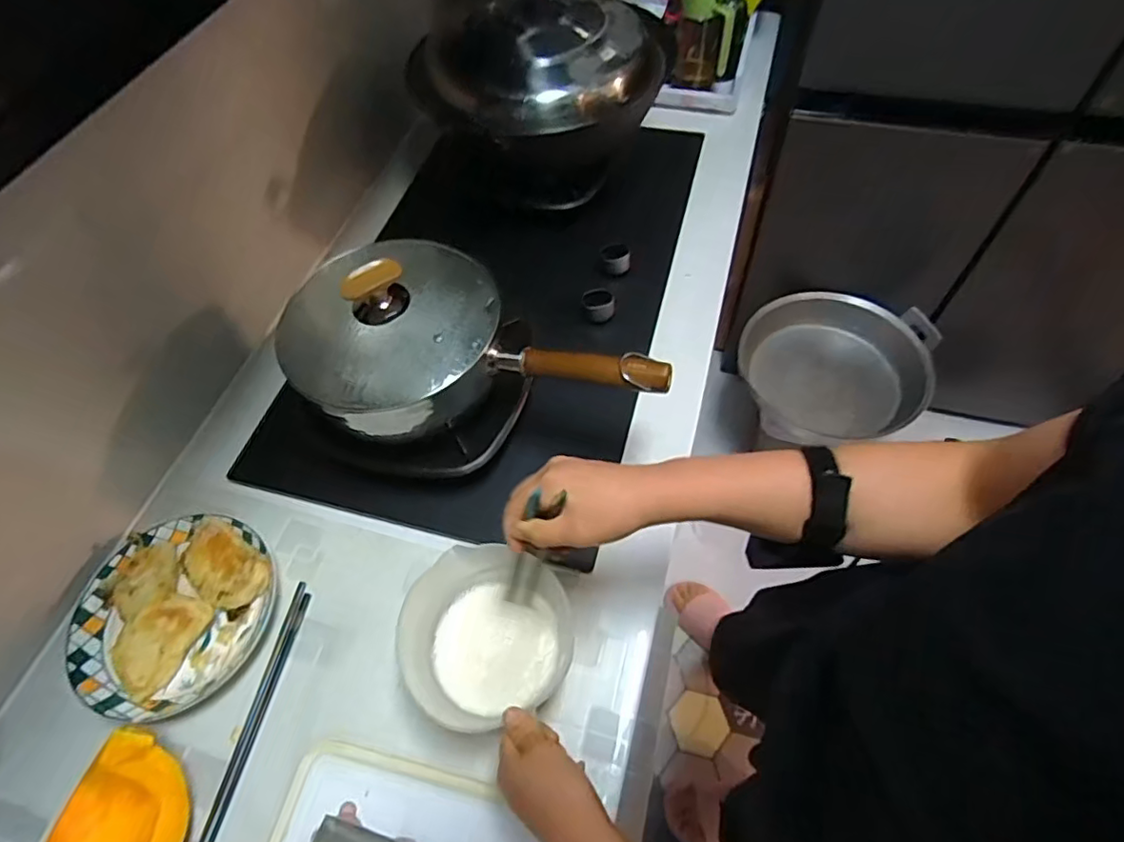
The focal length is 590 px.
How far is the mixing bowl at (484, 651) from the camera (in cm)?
54.2
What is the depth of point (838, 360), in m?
1.21
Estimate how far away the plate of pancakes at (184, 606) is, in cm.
60.1
